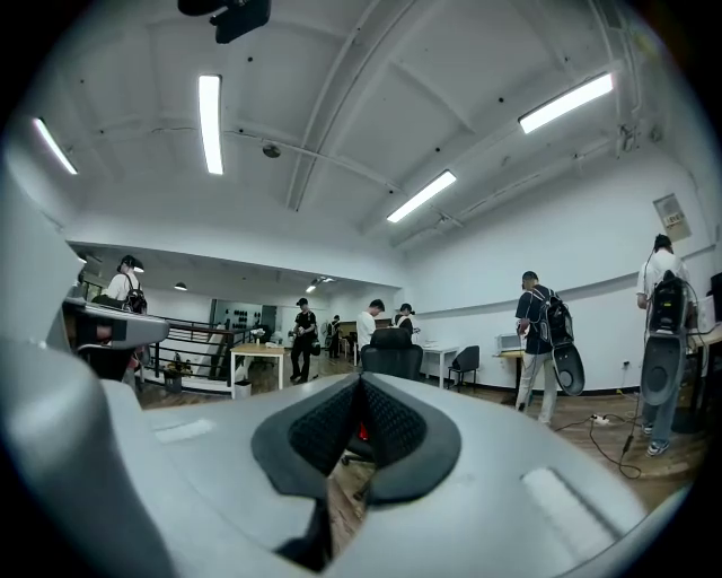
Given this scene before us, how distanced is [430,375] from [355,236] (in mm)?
3547

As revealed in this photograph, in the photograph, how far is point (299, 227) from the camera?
3.17m

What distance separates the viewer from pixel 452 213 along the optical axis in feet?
9.20

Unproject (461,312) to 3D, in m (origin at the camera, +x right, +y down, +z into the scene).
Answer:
(1.972, 0.436, 3.023)

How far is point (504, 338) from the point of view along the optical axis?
1.99 m

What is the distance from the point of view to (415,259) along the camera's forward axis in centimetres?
409.8

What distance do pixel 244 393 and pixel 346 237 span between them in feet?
11.32

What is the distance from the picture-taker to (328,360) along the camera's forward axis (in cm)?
568.3

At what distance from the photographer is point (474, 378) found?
245.1 cm

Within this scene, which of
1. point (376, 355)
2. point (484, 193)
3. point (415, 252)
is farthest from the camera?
point (415, 252)

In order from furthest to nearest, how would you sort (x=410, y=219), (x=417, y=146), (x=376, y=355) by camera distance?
(x=410, y=219) > (x=417, y=146) > (x=376, y=355)

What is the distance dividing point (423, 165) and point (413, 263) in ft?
7.70

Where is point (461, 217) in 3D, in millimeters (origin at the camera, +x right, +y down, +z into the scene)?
(1962, -1407, 2875)

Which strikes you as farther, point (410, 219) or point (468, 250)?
point (410, 219)

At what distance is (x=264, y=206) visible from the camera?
2866mm

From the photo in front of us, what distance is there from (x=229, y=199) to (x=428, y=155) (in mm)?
3516

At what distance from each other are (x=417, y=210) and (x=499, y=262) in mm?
1786

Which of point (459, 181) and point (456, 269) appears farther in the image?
point (456, 269)

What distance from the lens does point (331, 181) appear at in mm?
2597

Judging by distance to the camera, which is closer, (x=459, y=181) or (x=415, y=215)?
(x=459, y=181)

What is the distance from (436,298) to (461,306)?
62.5 cm

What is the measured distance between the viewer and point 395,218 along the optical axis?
2613 mm

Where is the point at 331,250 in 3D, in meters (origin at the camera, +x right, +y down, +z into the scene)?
(-0.613, -0.822, 3.437)
